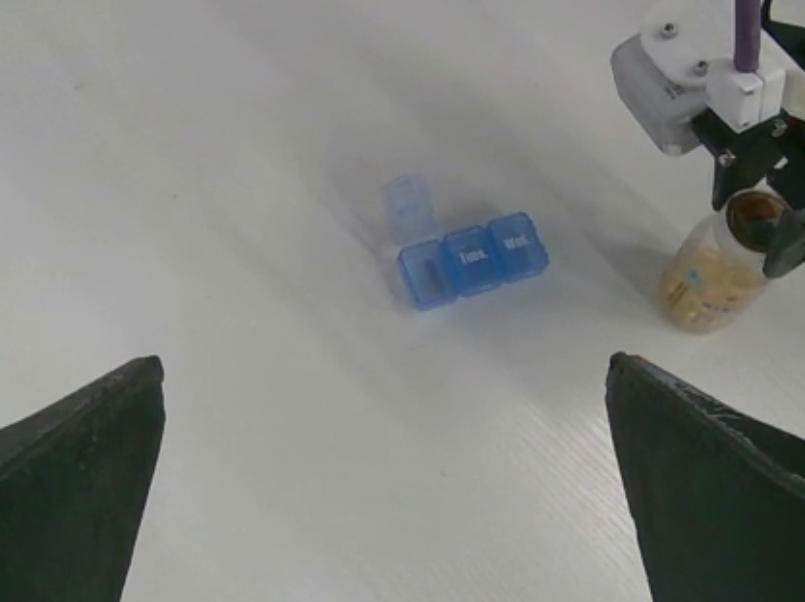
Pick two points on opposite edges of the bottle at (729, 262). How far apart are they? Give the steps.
True size: about 4.9 cm
Edge pixels: (689, 235), (766, 287)
Size in pixels = sqrt((766 - 689)^2 + (287 - 235)^2) = 93 px
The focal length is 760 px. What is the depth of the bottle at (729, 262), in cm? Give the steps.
Distance = focal length * true size / size in pixels = 760 * 4.9 / 93 = 40.0 cm
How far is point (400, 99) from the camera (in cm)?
52.4
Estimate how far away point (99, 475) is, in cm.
11.7
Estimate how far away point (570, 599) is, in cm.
40.0
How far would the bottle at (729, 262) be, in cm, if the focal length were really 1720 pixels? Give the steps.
Distance = focal length * true size / size in pixels = 1720 * 4.9 / 93 = 90.6 cm
